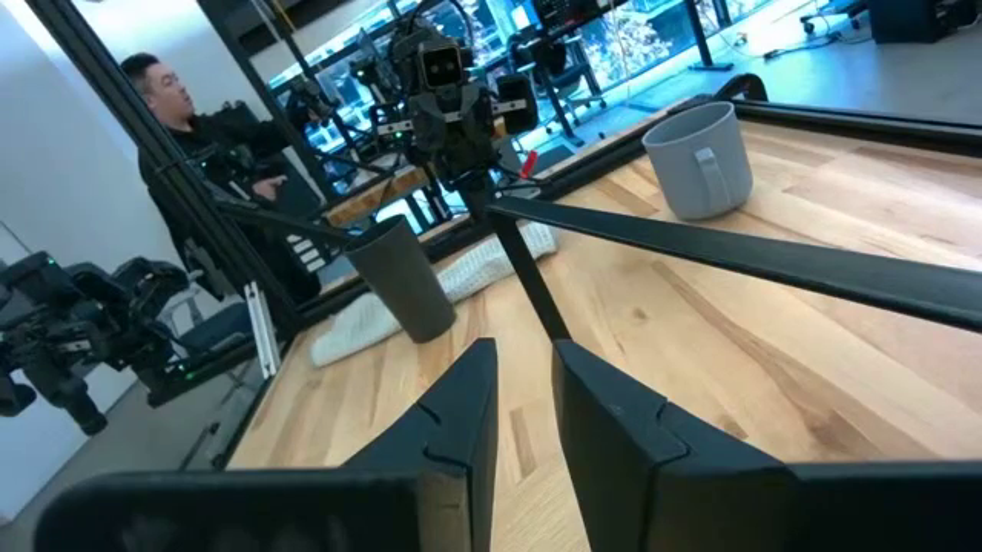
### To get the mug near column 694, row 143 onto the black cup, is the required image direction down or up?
down

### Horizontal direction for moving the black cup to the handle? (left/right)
right

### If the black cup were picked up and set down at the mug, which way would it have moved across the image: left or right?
right

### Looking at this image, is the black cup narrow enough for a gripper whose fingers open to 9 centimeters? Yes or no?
yes

